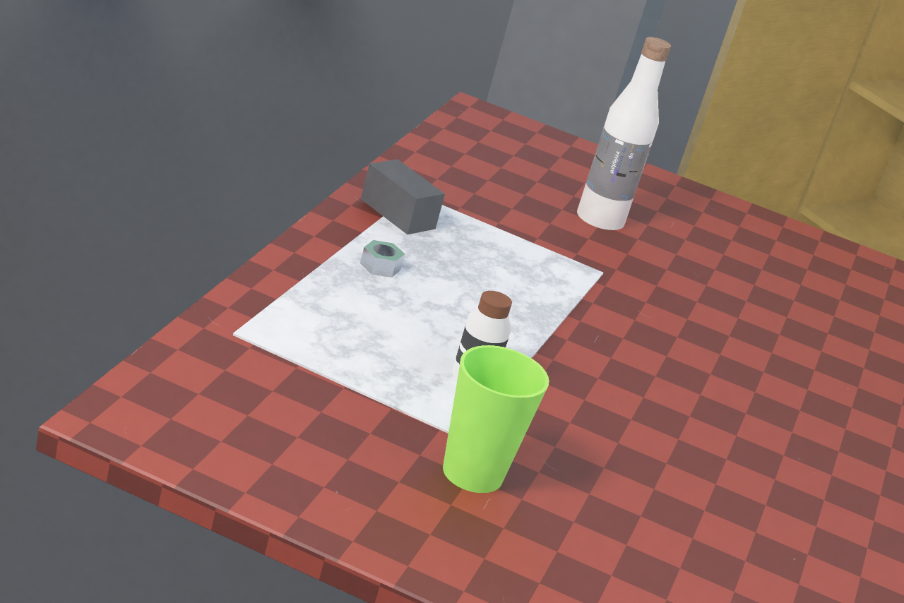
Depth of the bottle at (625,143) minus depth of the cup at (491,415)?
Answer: approx. 1.7 ft
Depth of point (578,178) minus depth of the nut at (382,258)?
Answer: approx. 1.2 ft
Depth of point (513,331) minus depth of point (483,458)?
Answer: approx. 0.9 ft
